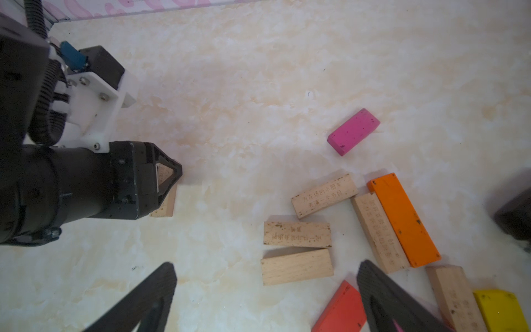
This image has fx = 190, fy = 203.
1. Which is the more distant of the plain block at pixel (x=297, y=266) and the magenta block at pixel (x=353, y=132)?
The magenta block
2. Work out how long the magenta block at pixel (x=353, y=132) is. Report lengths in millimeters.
64 millimeters
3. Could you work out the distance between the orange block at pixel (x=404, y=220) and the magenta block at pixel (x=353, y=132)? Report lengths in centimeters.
10.9 centimeters
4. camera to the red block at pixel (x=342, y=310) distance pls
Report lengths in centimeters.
18.3 centimeters
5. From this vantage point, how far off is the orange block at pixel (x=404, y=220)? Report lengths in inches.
7.8 inches
